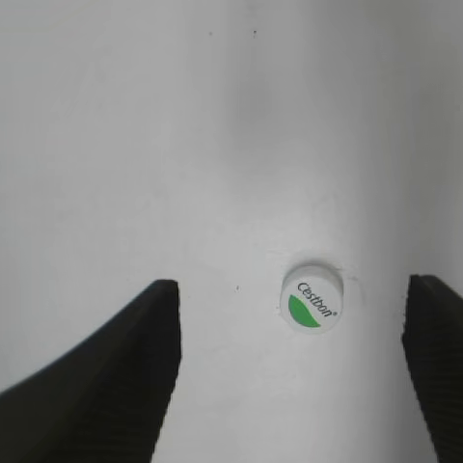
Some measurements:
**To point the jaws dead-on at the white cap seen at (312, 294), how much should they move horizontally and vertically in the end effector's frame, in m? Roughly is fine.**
Right: 0.01 meters and down: 0.05 meters.

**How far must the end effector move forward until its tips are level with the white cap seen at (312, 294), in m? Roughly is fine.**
0.09 meters.

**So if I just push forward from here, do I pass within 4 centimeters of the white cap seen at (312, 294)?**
No.

